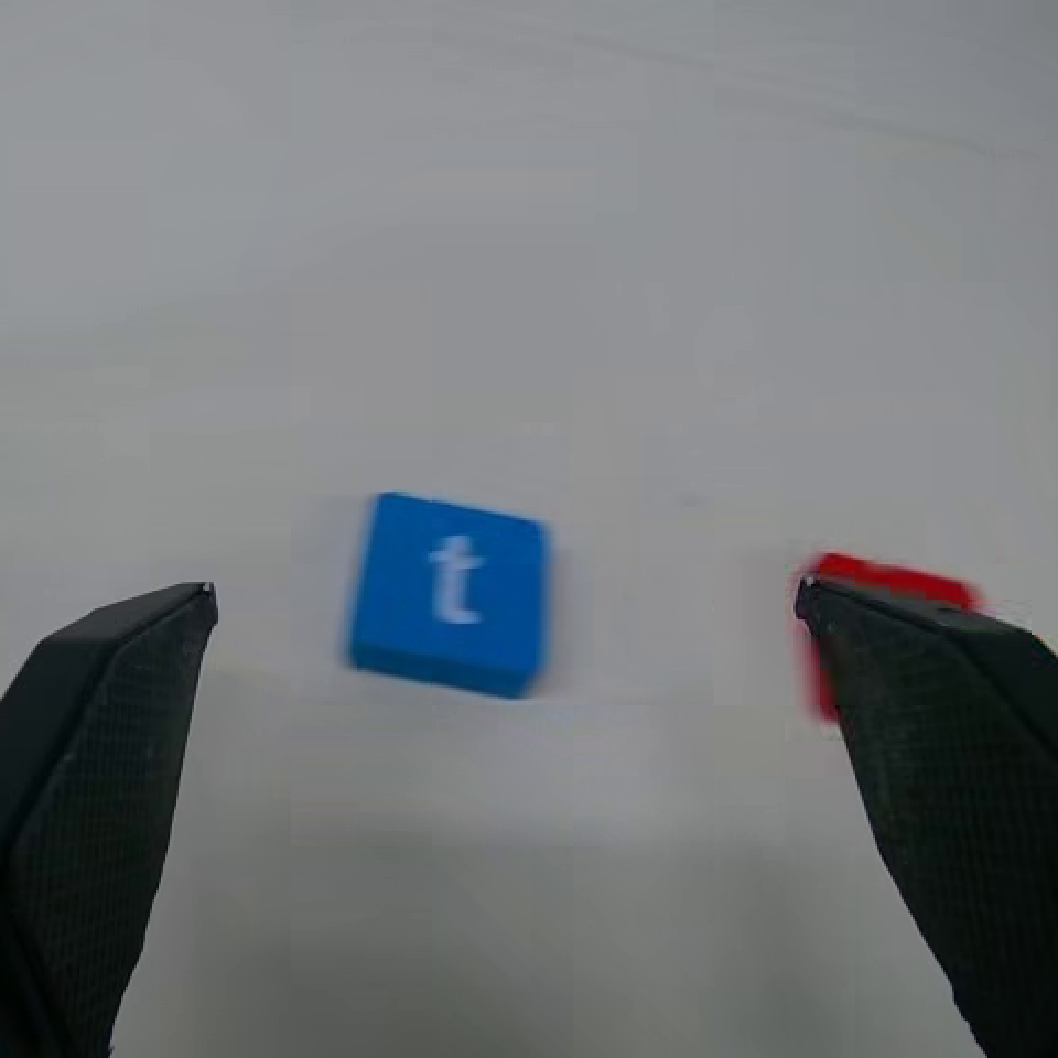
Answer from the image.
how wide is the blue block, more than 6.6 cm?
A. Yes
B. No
B
